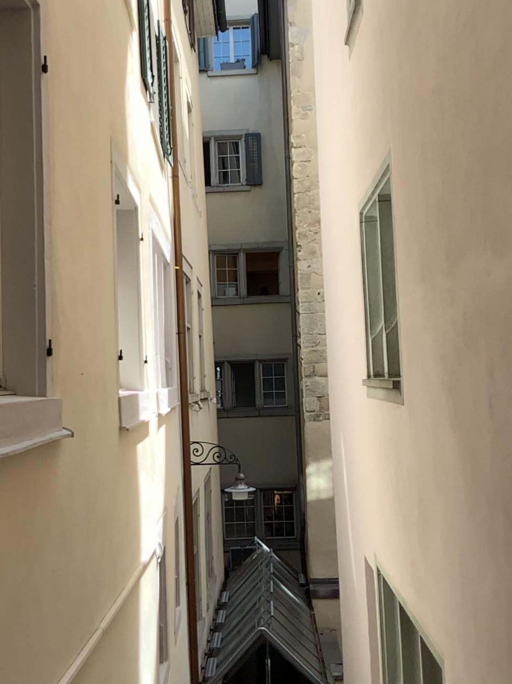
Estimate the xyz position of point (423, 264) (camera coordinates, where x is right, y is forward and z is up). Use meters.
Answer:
(0.80, 3.94, 0.37)

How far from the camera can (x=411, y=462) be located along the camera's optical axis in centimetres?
451

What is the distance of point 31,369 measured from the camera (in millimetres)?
3150

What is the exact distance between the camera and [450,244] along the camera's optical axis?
3379 mm

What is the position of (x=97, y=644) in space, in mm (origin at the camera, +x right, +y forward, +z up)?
(-707, 3721, -1348)

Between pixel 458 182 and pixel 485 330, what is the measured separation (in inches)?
24.1

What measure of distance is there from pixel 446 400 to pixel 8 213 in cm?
198

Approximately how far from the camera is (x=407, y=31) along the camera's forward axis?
12.9ft

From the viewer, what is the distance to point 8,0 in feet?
9.93

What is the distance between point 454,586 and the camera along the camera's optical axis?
3.55 m

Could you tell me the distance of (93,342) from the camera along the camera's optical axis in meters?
3.73

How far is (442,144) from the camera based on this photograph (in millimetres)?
3381

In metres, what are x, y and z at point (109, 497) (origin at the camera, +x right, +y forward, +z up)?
(-0.71, 3.99, -0.75)

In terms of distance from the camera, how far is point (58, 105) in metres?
3.47
